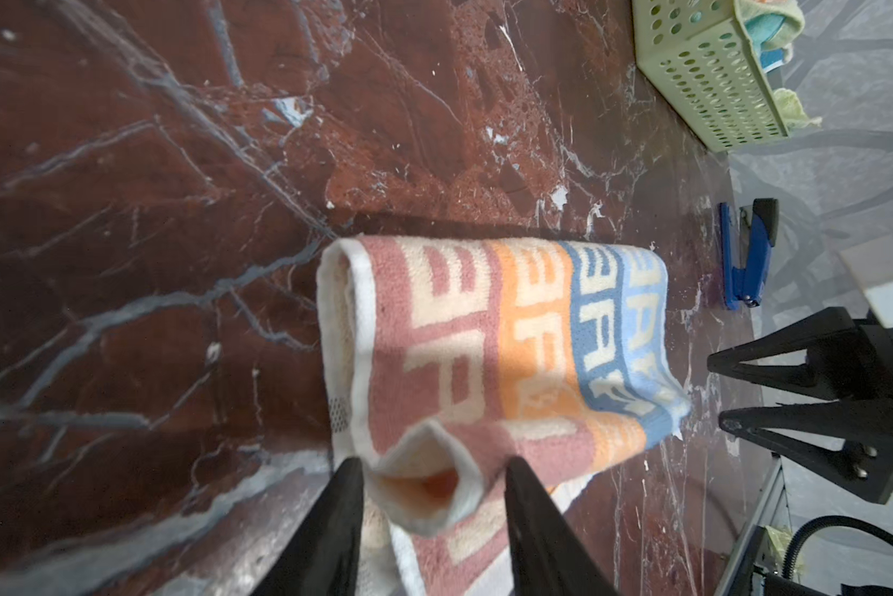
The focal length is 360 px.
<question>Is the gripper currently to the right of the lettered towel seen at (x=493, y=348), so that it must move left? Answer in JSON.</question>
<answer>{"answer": false}</answer>
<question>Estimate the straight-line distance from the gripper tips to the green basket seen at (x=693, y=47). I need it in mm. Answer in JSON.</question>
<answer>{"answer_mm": 414}</answer>
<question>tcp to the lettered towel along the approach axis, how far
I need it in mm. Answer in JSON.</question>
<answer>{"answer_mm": 63}</answer>
